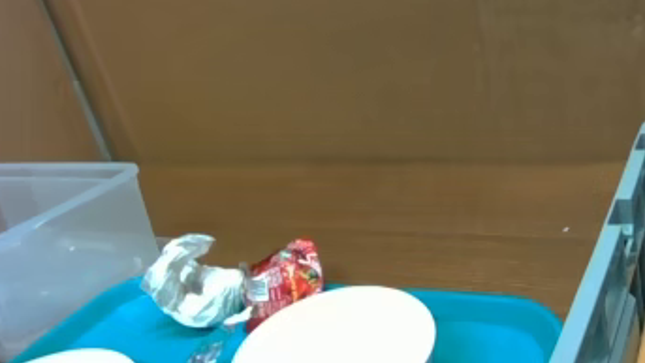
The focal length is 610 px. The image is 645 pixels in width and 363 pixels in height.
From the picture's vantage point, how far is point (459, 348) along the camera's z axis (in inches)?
15.33

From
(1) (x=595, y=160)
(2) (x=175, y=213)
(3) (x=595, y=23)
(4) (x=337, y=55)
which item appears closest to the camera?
(3) (x=595, y=23)

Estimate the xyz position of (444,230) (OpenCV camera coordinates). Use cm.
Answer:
(11.3, 4.5, 54.9)

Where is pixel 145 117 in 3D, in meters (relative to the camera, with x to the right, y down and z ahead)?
(-0.268, -0.098, 0.994)

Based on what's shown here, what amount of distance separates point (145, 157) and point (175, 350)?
23.95 inches

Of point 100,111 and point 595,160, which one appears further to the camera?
point 100,111

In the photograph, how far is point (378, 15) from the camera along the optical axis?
2.205 feet

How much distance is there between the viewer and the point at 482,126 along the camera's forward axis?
65.5 centimetres

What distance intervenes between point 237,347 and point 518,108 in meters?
0.369

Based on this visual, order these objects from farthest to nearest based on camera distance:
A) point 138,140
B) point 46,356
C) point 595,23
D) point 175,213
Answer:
point 138,140
point 175,213
point 595,23
point 46,356

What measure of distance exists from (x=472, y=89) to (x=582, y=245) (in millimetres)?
236

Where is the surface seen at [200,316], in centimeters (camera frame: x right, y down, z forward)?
(-9.2, 10.5, 48.4)

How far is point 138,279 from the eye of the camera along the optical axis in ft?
1.918

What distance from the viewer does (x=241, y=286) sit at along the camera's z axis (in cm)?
49.0

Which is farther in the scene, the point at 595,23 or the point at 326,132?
the point at 326,132

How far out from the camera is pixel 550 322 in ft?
1.212

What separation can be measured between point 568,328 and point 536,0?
0.420 metres

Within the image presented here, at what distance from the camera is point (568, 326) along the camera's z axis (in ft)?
0.756

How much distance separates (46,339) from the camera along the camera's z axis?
1.726 feet

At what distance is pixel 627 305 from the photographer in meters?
0.286

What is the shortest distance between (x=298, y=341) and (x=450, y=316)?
0.113 metres

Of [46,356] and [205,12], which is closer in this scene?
[46,356]

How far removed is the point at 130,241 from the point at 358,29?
330 millimetres
